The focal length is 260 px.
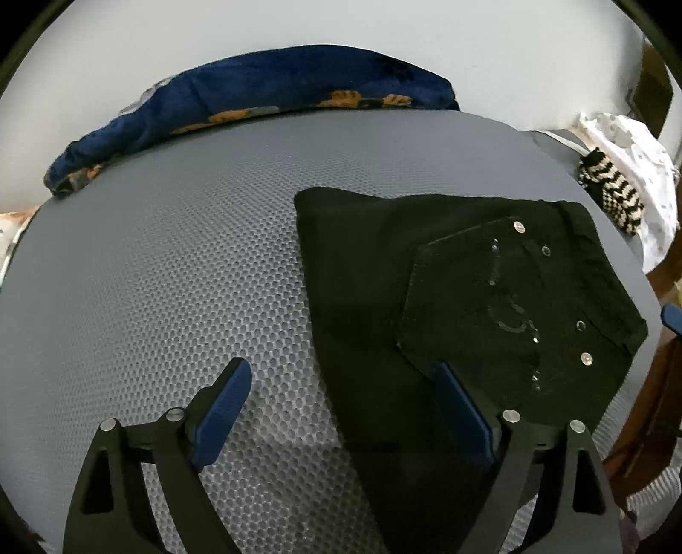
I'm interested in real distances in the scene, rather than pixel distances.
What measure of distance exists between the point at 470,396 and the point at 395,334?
0.209 feet

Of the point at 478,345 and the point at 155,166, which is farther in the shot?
the point at 155,166

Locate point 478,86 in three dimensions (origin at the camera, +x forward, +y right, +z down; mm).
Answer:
(429, 332, -485)

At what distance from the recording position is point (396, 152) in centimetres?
28.4

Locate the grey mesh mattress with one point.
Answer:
(149, 277)

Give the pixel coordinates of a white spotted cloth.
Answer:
(640,145)

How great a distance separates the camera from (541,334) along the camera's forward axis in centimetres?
13.7

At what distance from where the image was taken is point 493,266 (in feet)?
0.54

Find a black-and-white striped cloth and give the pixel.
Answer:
(614,192)

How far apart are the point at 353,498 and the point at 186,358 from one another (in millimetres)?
118

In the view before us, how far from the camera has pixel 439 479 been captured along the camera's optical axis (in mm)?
95

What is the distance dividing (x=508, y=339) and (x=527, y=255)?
0.269 feet

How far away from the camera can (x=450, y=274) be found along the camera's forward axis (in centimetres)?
15.9

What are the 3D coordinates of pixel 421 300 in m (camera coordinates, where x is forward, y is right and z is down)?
(0.149, 0.047, 0.007)

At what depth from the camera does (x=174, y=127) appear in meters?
0.30

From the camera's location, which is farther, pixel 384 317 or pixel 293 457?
pixel 384 317

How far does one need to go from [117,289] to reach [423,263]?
232 mm

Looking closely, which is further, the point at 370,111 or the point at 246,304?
the point at 370,111

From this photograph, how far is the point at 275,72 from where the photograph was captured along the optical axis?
0.956 ft

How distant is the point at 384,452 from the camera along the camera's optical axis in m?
0.11
